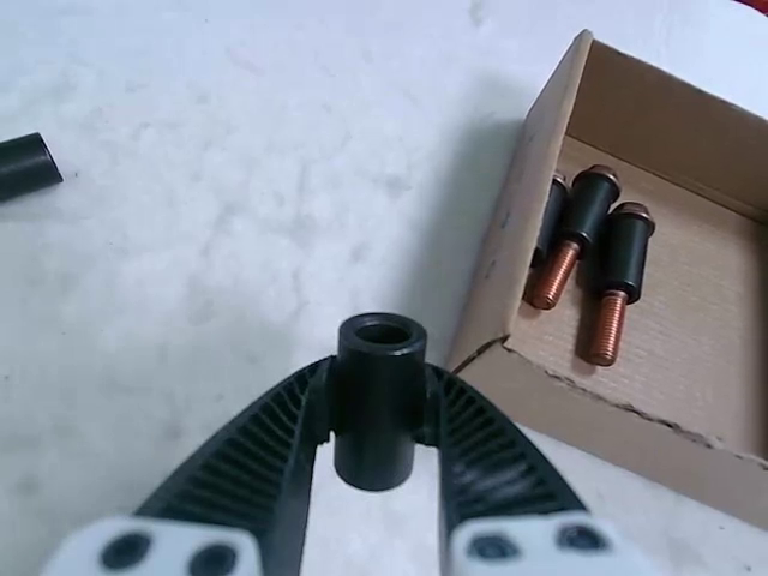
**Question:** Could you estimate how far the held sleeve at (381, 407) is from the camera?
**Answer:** 11.7cm

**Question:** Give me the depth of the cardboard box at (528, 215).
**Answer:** 17.4cm

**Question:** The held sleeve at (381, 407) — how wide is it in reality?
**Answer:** 2.1cm

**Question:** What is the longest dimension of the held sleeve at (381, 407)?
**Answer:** 4.1cm

